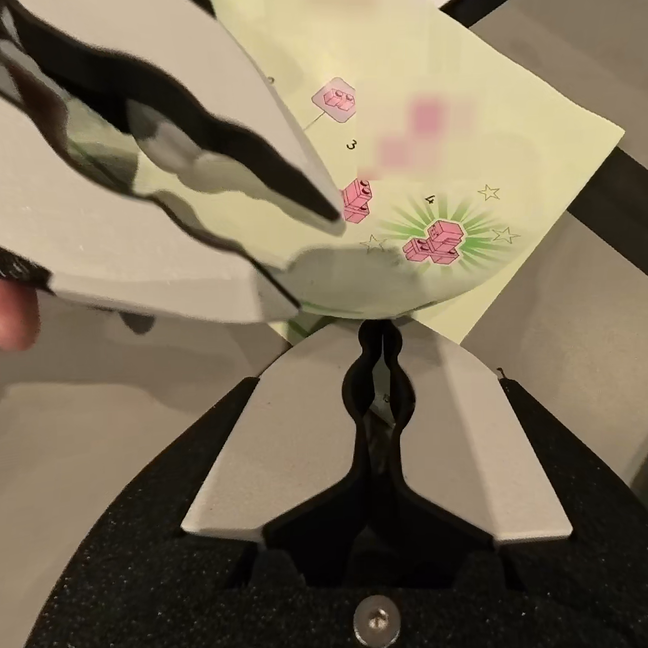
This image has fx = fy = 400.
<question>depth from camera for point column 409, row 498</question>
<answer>Approximately 6.6cm.</answer>
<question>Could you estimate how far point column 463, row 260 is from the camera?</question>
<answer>Depth: 16.1cm.</answer>
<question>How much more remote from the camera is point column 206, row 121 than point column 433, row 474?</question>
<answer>Something like 3.9cm.</answer>
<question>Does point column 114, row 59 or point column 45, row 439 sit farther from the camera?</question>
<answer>My answer is point column 45, row 439.</answer>
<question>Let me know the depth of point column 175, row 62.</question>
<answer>Looks like 10.5cm.</answer>
